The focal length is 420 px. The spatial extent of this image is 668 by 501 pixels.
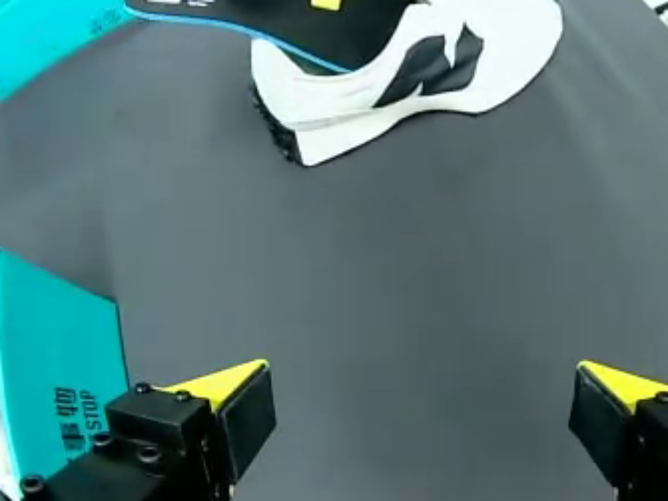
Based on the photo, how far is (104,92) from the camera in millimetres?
442

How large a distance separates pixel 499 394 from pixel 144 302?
29.1cm

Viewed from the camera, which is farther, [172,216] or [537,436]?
[172,216]

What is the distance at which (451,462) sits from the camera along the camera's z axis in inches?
10.07

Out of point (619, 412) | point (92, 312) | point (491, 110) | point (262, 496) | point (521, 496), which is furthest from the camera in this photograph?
point (491, 110)

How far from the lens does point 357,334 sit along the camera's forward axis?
0.297 meters

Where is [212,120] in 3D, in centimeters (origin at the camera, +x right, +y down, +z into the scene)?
(-12.3, -12.2, 38.8)

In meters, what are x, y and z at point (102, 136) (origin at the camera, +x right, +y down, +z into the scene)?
(-0.269, -0.117, 0.416)

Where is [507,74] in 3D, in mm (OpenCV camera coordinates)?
(143, -149, 313)

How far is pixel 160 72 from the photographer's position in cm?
43.2

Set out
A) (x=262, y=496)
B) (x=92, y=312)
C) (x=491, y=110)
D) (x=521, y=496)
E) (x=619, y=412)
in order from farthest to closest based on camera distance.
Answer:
1. (x=491, y=110)
2. (x=92, y=312)
3. (x=262, y=496)
4. (x=521, y=496)
5. (x=619, y=412)

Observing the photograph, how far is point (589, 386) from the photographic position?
3.59 inches

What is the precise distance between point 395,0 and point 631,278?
11.66 inches

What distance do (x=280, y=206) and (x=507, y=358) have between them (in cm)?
21.0

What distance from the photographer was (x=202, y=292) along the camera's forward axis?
0.331 metres

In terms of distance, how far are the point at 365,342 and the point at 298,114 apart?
0.171 m

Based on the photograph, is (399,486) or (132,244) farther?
(132,244)

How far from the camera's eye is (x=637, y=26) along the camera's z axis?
0.340m

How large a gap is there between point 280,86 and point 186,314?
0.624 ft

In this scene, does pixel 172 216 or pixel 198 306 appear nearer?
pixel 198 306

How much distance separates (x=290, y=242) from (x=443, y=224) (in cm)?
12.0

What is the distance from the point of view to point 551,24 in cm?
30.2

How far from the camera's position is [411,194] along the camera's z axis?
0.324 metres
